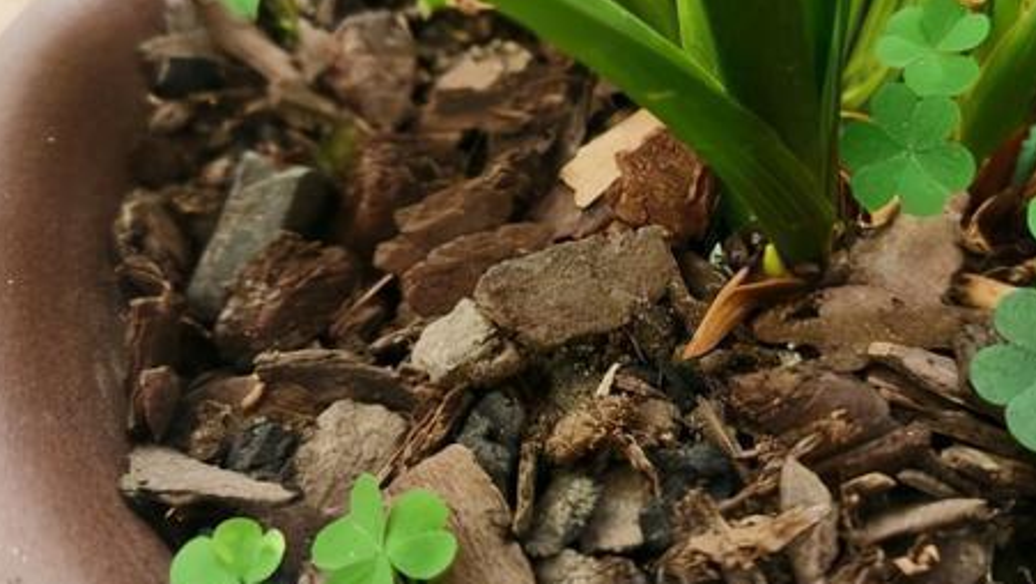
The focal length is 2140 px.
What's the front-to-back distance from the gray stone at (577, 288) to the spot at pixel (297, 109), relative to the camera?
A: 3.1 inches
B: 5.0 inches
A

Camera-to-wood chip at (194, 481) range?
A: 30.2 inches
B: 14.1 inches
B

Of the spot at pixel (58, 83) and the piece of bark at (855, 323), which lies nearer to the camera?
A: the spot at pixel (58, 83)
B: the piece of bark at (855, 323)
B

